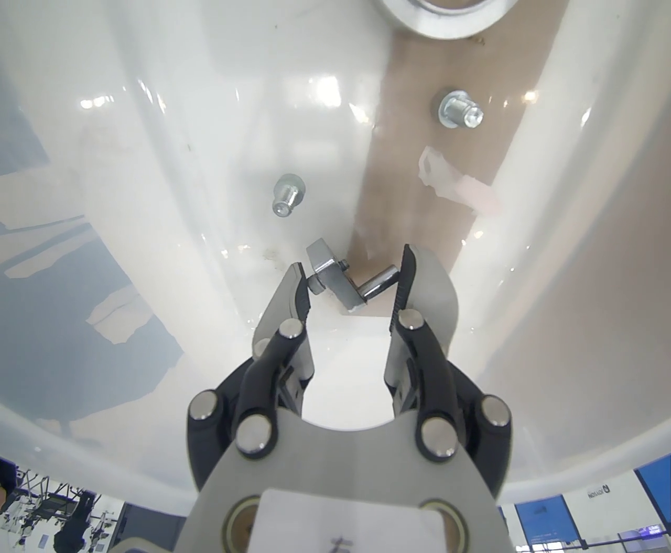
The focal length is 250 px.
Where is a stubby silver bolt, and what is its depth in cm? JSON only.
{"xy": [287, 193], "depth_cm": 10.6}
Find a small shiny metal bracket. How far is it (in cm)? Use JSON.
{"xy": [336, 280], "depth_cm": 12.2}
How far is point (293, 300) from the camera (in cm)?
10.2
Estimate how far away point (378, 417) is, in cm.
30.3
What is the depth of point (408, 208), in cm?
12.5
